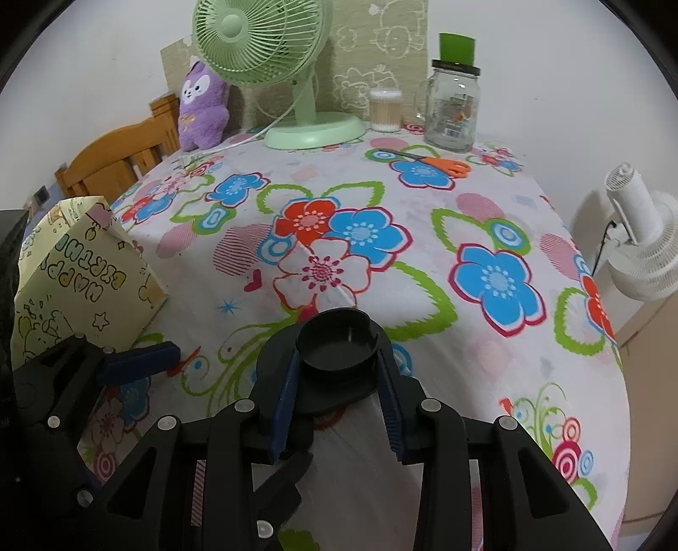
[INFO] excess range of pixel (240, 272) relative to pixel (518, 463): 14.0 cm
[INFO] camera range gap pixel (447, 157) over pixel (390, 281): 13.4 cm
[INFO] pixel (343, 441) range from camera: 11.0 cm
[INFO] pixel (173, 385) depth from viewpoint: 13.0 cm
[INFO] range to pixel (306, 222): 21.9 cm
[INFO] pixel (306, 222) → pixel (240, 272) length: 7.2 cm
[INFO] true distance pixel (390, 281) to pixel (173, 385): 15.6 cm
